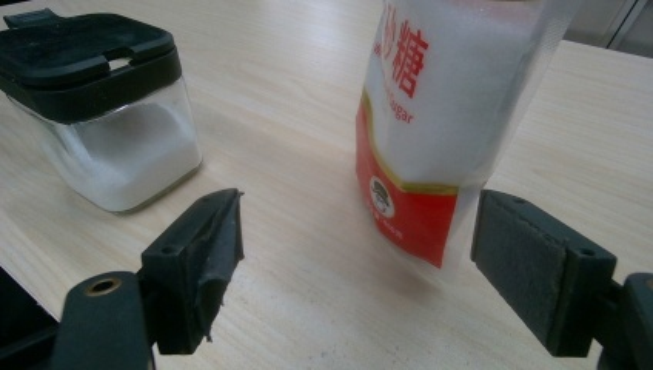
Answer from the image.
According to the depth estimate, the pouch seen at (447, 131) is 12 cm from the camera.
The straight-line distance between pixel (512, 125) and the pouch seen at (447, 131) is 2 cm.
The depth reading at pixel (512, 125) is 12 cm.
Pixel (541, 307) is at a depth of 7 cm.
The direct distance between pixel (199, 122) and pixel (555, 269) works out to 27 cm.
